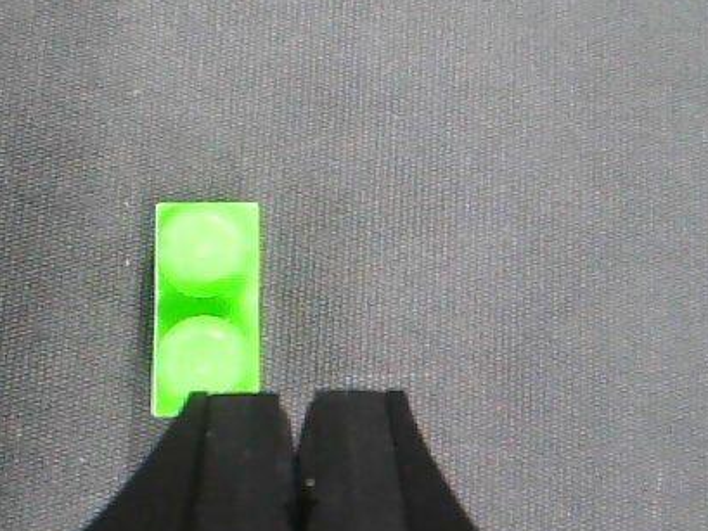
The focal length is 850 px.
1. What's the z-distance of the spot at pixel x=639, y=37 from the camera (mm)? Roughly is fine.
309 millimeters
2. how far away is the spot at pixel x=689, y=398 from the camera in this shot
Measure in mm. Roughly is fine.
303 millimeters
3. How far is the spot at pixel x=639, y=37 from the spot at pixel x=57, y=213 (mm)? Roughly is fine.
210 millimeters
